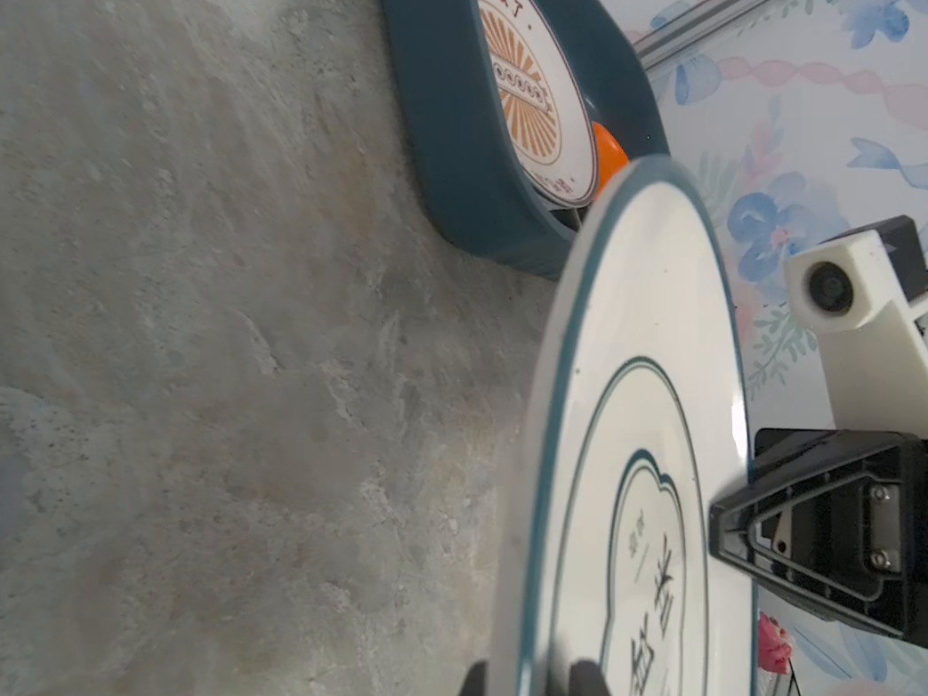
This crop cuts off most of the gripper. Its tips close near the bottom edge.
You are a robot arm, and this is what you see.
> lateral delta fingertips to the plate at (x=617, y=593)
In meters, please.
0.015 m right
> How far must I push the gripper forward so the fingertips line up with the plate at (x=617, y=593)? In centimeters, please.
2.3 cm
